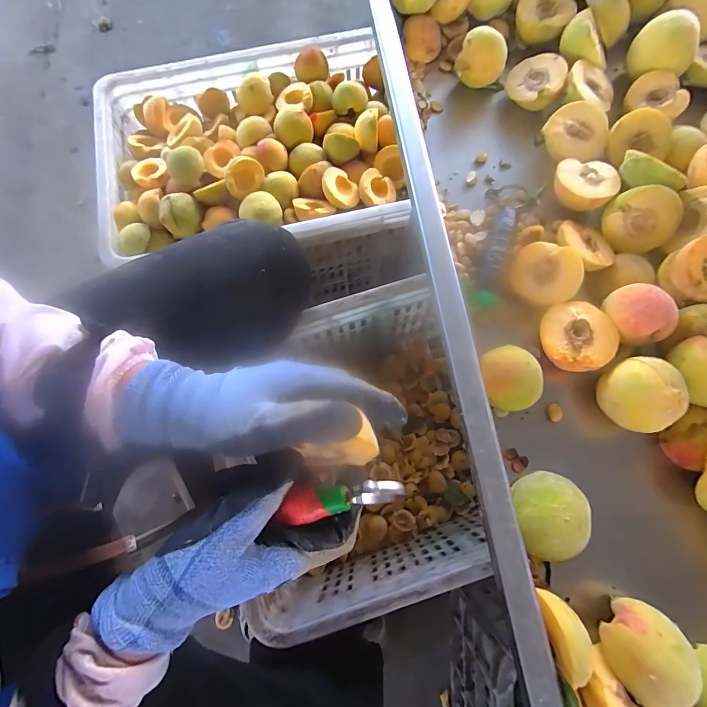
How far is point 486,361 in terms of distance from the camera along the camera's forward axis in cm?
32.8

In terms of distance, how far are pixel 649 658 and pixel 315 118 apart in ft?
2.433

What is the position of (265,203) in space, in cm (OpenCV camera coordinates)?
(-12.8, -21.8, 55.8)

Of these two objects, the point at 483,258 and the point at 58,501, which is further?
the point at 483,258

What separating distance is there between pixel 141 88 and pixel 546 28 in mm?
630

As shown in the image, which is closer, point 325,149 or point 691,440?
point 691,440

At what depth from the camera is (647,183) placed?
0.350 m

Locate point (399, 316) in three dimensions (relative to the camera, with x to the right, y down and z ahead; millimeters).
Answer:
(72, -58, 598)

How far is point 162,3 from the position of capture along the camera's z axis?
112.0 cm

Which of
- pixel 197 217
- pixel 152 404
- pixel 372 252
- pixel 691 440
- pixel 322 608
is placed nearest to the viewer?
pixel 152 404

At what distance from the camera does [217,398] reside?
0.246m

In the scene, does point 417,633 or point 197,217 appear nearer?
point 197,217

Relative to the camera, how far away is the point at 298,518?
0.241m

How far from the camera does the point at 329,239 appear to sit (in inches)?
23.37

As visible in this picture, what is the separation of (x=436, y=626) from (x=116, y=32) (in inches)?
66.36

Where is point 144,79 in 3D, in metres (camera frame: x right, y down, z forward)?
(-0.353, -0.463, 0.648)

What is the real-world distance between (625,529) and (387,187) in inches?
20.96

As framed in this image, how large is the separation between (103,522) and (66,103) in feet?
3.946

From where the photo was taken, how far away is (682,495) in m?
0.332

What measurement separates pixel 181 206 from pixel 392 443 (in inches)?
20.06

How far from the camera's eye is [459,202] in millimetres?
401

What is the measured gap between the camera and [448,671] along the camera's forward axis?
66.2cm

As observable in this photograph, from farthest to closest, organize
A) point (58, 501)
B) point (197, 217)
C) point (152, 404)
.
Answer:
1. point (197, 217)
2. point (58, 501)
3. point (152, 404)
